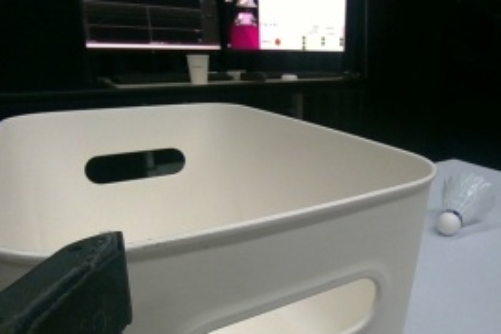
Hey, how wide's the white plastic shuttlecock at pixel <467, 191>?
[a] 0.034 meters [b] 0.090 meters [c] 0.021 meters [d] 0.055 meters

[d] 0.055 meters

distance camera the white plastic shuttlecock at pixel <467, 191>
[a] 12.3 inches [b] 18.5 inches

[b] 18.5 inches

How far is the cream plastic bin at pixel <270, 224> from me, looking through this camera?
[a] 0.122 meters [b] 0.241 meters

[a] 0.122 meters

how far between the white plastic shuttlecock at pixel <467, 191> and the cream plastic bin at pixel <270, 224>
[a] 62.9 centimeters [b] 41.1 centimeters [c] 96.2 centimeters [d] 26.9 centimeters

[b] 41.1 centimeters

